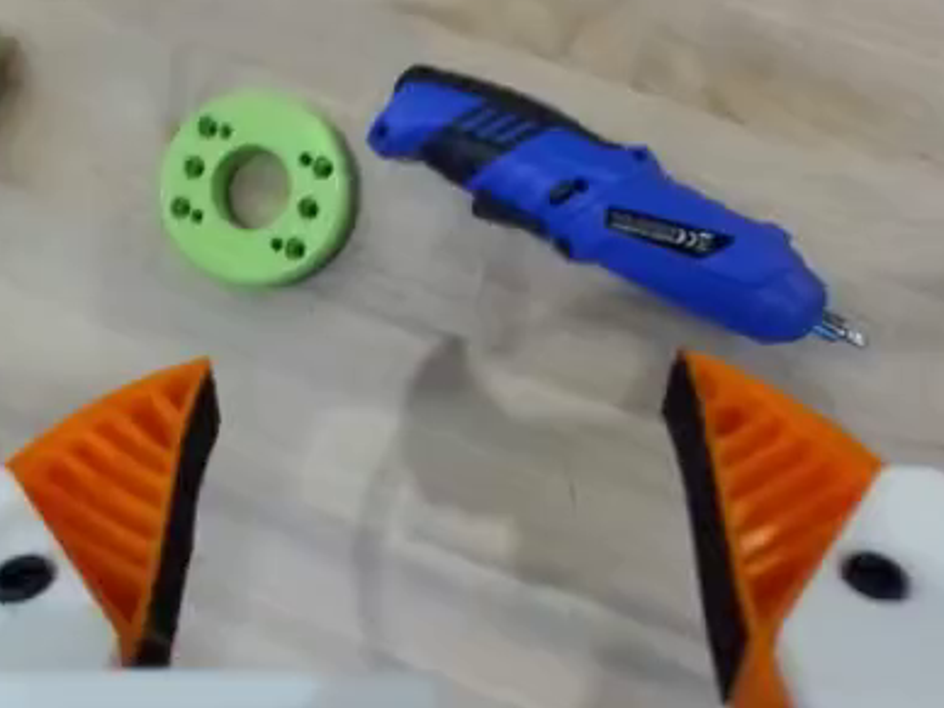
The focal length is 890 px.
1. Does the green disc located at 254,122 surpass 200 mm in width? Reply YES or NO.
NO
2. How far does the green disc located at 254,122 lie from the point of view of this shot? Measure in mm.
405 mm
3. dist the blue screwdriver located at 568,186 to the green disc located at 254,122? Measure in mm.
146 mm
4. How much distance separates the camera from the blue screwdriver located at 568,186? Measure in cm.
36.7 cm
